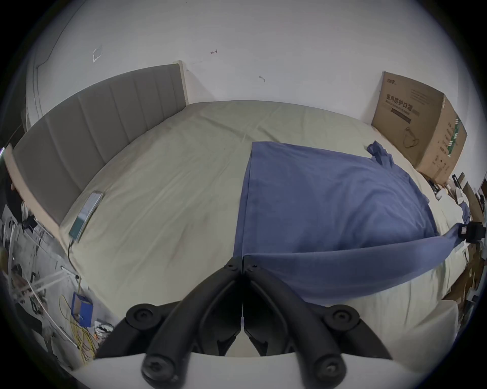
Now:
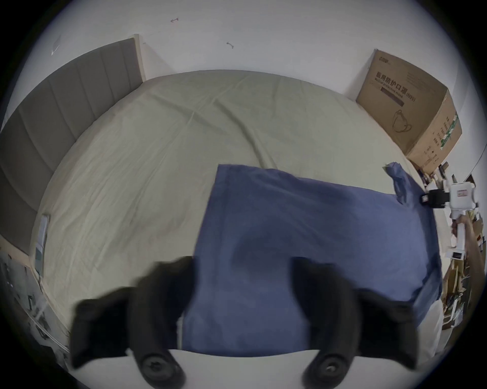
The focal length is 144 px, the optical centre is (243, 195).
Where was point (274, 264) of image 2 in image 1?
[310, 221]
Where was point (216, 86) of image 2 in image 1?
[256, 114]
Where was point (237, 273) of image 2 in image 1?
[286, 224]
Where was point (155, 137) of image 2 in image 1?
[218, 147]
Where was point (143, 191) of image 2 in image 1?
[216, 178]
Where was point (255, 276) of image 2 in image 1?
[298, 227]
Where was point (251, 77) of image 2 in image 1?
[282, 108]
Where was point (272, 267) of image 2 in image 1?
[308, 222]
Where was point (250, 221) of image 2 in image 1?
[293, 197]
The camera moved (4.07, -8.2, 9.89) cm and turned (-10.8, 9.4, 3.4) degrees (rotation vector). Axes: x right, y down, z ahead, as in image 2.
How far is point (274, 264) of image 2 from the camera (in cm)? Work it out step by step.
In image 1: (310, 221)
Lens distortion: too large to triangulate
Estimated depth ≈ 14.6 cm
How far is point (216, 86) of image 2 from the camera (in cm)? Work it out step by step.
In image 1: (256, 114)
Lens distortion: too large to triangulate
Estimated depth ≈ 43.2 cm
